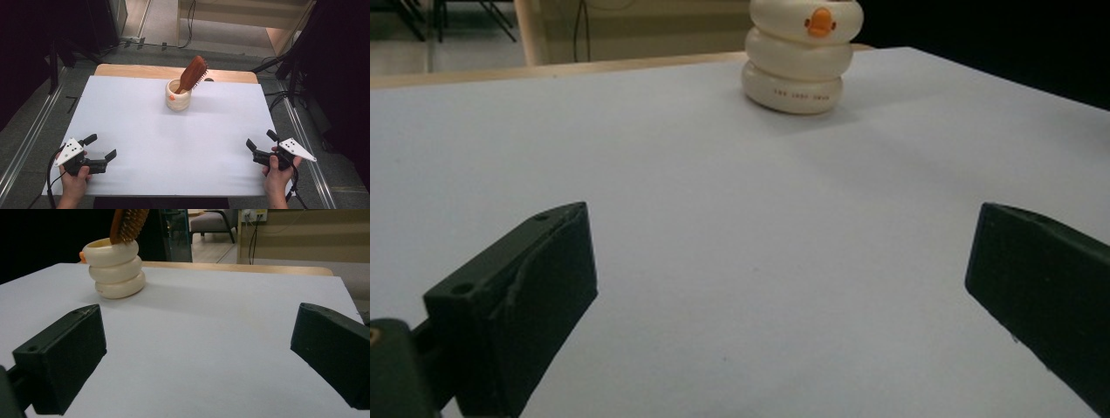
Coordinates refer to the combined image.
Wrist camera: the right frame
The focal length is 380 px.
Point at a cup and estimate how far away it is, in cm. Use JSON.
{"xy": [801, 58], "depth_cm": 32.7}
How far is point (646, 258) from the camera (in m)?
0.192
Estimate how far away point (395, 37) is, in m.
2.570
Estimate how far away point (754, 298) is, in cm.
18.0
